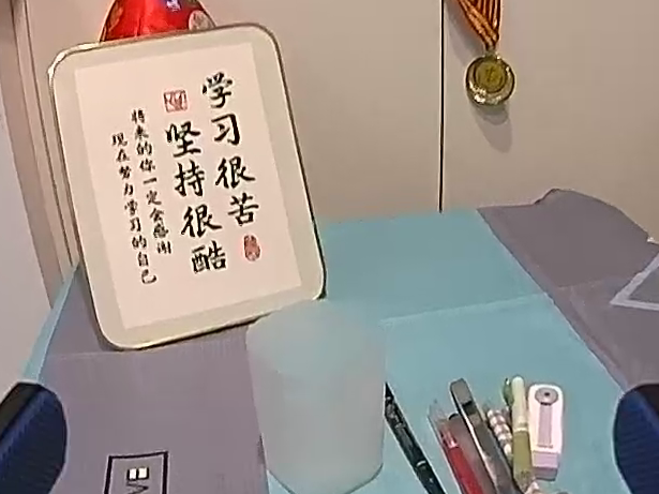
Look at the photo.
- Splitting the image with a vertical line between the white-and-pink correction tape seen at (547,428) and the framed calligraphy sign seen at (191,184), is the white-and-pink correction tape seen at (547,428) in the right or left part?
- right
- If the photo were read like a map with north at the top, which of the framed calligraphy sign seen at (191,184) or the black pen seen at (413,448) would be further north?
- the framed calligraphy sign
- The left gripper takes the frosted translucent cup seen at (319,401) and the right gripper takes the framed calligraphy sign seen at (191,184), both held across their width. Which gripper is opened further, left arm or right arm?
- right arm
- Someone meant to say 'the left one' of the frosted translucent cup seen at (319,401) and the hanging medal seen at (491,77), as the camera sees them, but said 'the right one' by mistake. Which did they intend, the hanging medal seen at (491,77) or the frosted translucent cup seen at (319,401)?
- the frosted translucent cup
- If you cut the photo vertically between the white-and-pink correction tape seen at (547,428) and the black pen seen at (413,448), would the black pen seen at (413,448) be on the right-hand piece?
- no
- Reading the image from its top edge downward, does the frosted translucent cup seen at (319,401) come after the hanging medal seen at (491,77)?
- yes
